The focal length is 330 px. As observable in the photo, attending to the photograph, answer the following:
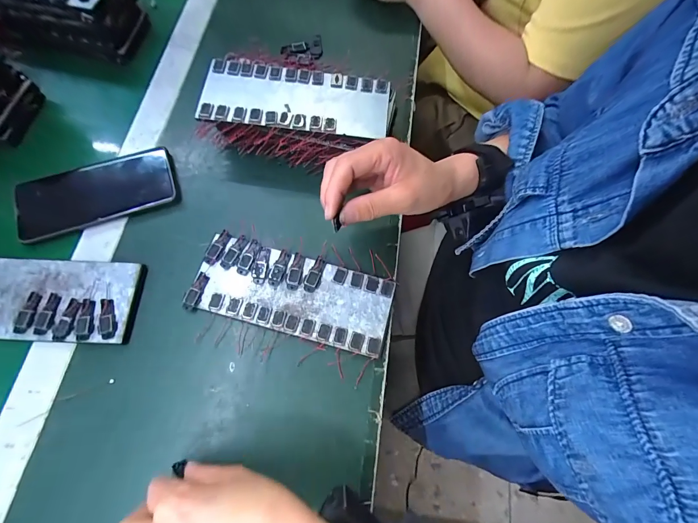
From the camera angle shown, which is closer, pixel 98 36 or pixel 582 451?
pixel 582 451

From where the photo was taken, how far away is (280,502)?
0.697 ft

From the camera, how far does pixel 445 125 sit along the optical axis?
65.1 cm

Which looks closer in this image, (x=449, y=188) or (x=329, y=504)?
(x=329, y=504)

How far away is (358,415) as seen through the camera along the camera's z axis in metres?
0.31

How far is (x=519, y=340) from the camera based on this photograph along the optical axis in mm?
261

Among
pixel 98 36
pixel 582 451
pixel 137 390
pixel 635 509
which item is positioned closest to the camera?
pixel 635 509

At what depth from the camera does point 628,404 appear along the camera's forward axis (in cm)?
17.9

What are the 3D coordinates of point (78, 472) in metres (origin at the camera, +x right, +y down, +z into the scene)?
(-0.237, 0.185, 0.287)

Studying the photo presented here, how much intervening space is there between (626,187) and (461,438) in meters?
0.33

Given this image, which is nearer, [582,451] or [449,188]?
[582,451]

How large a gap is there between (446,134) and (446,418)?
1.703 feet

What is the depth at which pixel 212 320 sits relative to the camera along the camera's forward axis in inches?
13.18

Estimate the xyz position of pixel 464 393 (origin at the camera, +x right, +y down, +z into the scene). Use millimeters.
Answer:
(135, 155, 384)

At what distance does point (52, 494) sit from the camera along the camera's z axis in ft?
0.92

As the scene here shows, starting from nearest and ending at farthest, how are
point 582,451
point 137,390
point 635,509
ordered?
1. point 635,509
2. point 582,451
3. point 137,390

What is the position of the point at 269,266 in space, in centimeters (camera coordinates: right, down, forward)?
(-8.3, 0.6, 34.4)

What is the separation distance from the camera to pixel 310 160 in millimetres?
368

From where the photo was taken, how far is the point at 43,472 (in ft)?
0.93

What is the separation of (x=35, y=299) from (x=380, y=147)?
1.195ft

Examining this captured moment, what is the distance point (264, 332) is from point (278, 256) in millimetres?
80

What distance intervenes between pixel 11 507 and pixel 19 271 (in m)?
0.21
